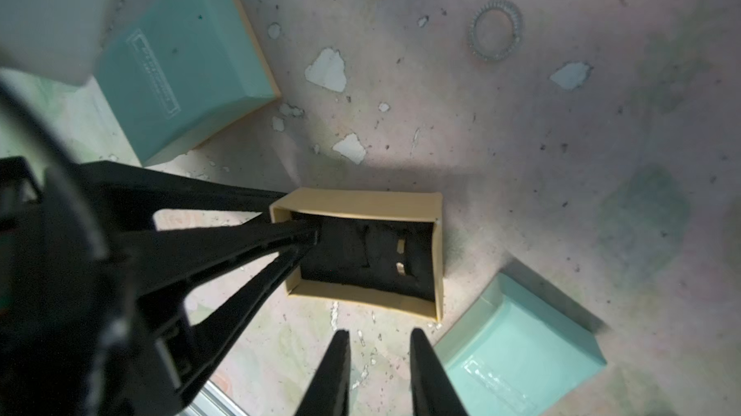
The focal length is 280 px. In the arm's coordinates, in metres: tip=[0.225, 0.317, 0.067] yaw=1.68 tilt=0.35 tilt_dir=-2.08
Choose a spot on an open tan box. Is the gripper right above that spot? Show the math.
Open tan box: pixel (359, 201)
Where the gripper would land: (400, 264)
Offset right in the image ≈ -0.021 m
Offset up in the image ≈ 0.030 m
Image right, in the arm's axes = (cos(yaw), sin(yaw)) = (cos(1.68), sin(1.68)) = (-0.109, 0.994)
Image up, in the arm's axes = (-sin(yaw), cos(yaw)) = (-0.994, -0.109)
Move = offset right * image right + offset up * image up = -0.021 * (-0.109, 0.994) + 0.030 * (-0.994, -0.109) = (-0.028, -0.024) m
New position = tip + move = (0.225, 0.317) + (-0.028, -0.024) = (0.197, 0.293) m
Distance to move = sqrt((-0.028)^2 + (-0.024)^2) = 0.037 m
Lined up (within 0.02 m)? 0.037 >= 0.02, so no
